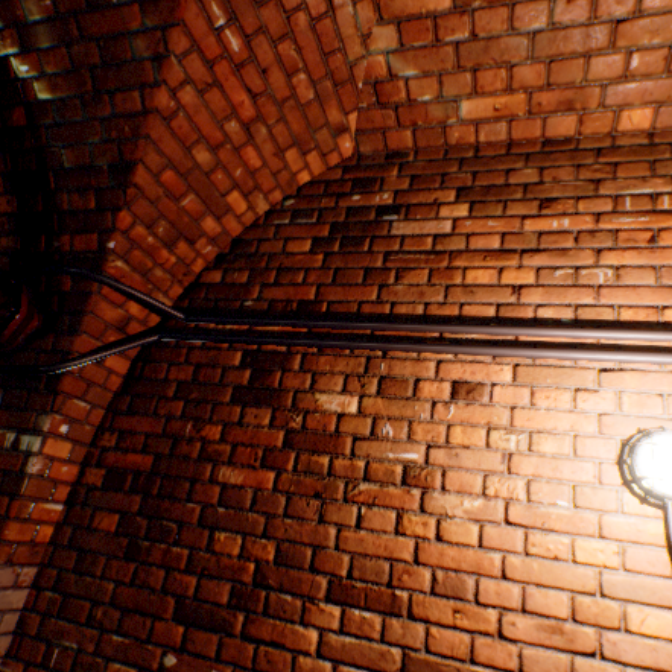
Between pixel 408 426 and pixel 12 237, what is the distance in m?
2.10

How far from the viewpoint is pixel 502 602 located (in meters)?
1.59

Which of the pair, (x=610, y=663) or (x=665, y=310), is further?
(x=665, y=310)

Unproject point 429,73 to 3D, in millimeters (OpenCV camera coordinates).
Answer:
(436, -1192, 2285)

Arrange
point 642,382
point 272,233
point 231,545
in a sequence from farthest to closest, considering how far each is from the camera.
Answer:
point 272,233, point 231,545, point 642,382

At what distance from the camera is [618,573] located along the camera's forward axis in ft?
4.99

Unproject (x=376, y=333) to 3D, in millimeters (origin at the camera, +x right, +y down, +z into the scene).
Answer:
(189, -3, 2202)

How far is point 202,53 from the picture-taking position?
205cm

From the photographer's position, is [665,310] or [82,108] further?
[82,108]

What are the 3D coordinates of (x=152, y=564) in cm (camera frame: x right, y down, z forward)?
(-77, 98, 206)

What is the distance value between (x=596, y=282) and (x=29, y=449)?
8.42 feet

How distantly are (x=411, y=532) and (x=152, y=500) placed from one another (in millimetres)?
1174

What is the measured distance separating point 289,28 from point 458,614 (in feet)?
7.79

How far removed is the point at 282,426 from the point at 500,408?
938 mm

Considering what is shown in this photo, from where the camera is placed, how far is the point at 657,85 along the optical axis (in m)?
2.06

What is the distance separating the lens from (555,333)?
1.90m

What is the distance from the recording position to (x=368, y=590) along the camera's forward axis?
68.6 inches

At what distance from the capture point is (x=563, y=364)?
6.16ft

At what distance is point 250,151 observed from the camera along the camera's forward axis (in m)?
2.45

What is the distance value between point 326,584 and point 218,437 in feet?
2.67

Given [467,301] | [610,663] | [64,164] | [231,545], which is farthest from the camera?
[64,164]

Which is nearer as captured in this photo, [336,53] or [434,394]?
[434,394]

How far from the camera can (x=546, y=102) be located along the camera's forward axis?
2.24m
